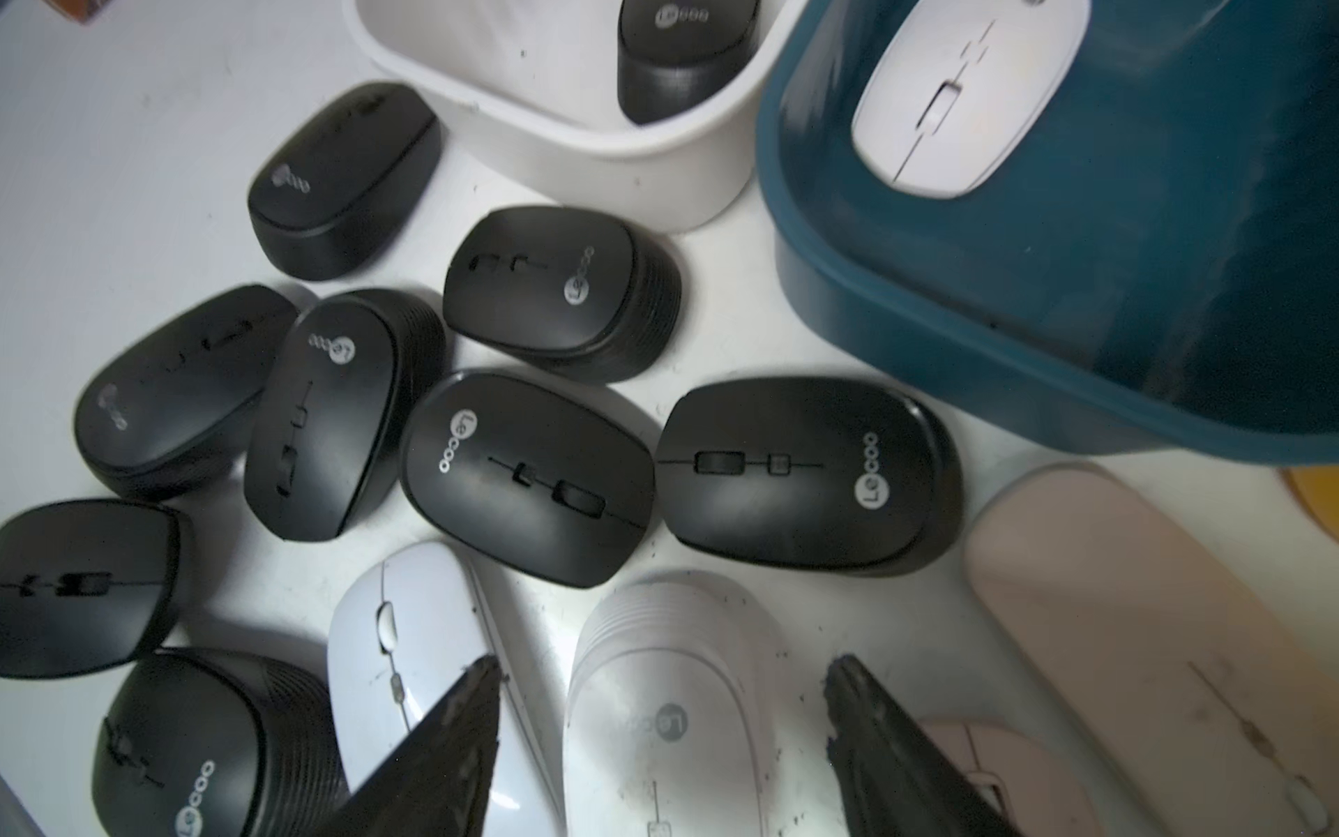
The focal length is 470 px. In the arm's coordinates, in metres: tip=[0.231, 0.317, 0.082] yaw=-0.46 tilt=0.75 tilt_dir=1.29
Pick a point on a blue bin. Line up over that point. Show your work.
Blue bin: pixel (1109, 303)
Going straight down, the gripper lands at: (691, 644)
Gap right in the picture ≈ 0.144 m
Gap up in the picture ≈ 0.104 m
Picture right, in the arm's axes = (cos(yaw), sin(yaw)) = (cos(-0.46), sin(-0.46)) = (0.896, -0.444)
Picture up, in the arm's axes = (-sin(yaw), cos(yaw)) = (0.444, 0.896)
Move = gap right * picture right + gap up * picture up = 0.144 * (0.896, -0.444) + 0.104 * (0.444, 0.896) = (0.175, 0.029) m
New position = tip + move = (0.231, 0.317) + (0.175, 0.029) = (0.406, 0.346) m
Distance to move = sqrt(0.175^2 + 0.029^2) = 0.177 m
Lined up before moving (within 0.02 m)? 0.177 >= 0.02, so no
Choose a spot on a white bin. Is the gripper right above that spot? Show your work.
White bin: pixel (513, 65)
Going straight down, the gripper lands at: (691, 644)
Gap right in the picture ≈ -0.089 m
Gap up in the picture ≈ 0.238 m
Picture right, in the arm's axes = (cos(yaw), sin(yaw)) = (cos(-0.46), sin(-0.46)) = (0.896, -0.444)
Picture up, in the arm's axes = (-sin(yaw), cos(yaw)) = (0.444, 0.896)
Move = gap right * picture right + gap up * picture up = -0.089 * (0.896, -0.444) + 0.238 * (0.444, 0.896) = (0.026, 0.253) m
New position = tip + move = (0.231, 0.317) + (0.026, 0.253) = (0.257, 0.570) m
Distance to move = sqrt(0.026^2 + 0.253^2) = 0.254 m
Lined up (within 0.02 m)? 0.254 >= 0.02, so no
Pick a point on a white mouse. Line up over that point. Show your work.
White mouse: pixel (973, 65)
Going straight down, the gripper lands at: (691, 644)
Gap right in the picture ≈ 0.099 m
Gap up in the picture ≈ 0.178 m
Picture right, in the arm's axes = (cos(yaw), sin(yaw)) = (cos(-0.46), sin(-0.46)) = (0.896, -0.444)
Picture up, in the arm's axes = (-sin(yaw), cos(yaw)) = (0.444, 0.896)
Move = gap right * picture right + gap up * picture up = 0.099 * (0.896, -0.444) + 0.178 * (0.444, 0.896) = (0.168, 0.116) m
New position = tip + move = (0.231, 0.317) + (0.168, 0.116) = (0.399, 0.433) m
Distance to move = sqrt(0.168^2 + 0.116^2) = 0.204 m
Lined up before moving (within 0.02 m)? 0.204 >= 0.02, so no
